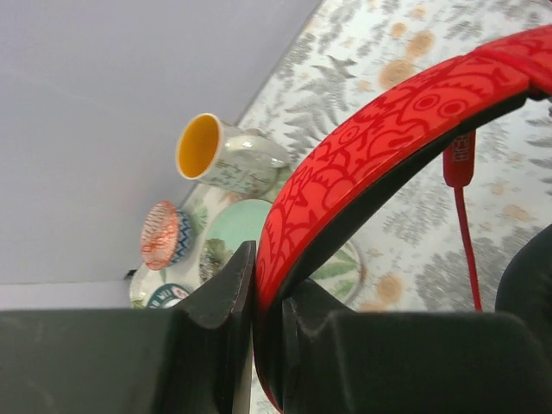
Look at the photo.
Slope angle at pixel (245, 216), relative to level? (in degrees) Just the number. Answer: 16
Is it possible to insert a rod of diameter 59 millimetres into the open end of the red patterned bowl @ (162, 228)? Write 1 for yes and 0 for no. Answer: 1
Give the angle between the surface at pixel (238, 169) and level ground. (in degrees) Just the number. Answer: 89
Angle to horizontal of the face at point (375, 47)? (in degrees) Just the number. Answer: 0
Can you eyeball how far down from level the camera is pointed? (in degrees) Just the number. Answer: 50
